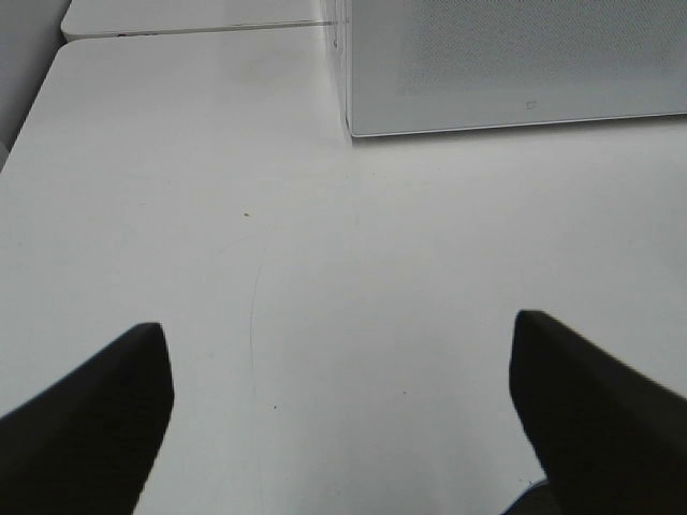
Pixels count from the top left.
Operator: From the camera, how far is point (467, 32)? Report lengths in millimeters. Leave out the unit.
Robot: 462
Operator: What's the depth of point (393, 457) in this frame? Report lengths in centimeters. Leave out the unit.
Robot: 35.2
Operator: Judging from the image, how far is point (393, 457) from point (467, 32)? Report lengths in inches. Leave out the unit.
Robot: 13.7
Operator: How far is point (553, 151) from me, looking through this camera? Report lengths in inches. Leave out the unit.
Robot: 21.2
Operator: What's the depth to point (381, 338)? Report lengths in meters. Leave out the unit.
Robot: 0.408
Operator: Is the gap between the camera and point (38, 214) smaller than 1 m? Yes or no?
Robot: Yes
